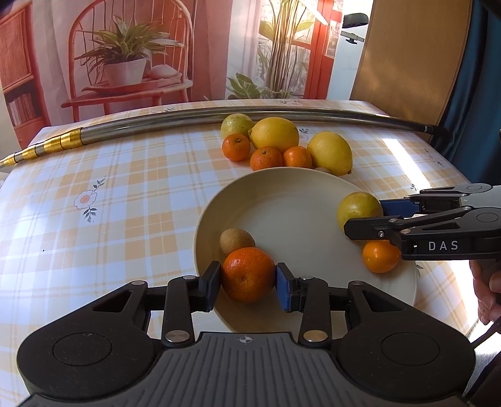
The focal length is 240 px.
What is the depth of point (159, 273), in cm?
17.9
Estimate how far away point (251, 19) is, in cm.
54.2
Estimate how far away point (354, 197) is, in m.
0.20
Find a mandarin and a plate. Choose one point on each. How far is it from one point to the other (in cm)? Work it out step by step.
Mandarin: pixel (247, 276), depth ≈ 13.8 cm
Plate: pixel (287, 207), depth ≈ 23.6 cm
Offset across the image ≈ 6.0 cm
Depth offset = 23.6 - 13.8 = 9.8 cm
Total distance = √(offset across the image² + depth offset²) = √(6.0² + 9.8²) = 11.5 cm
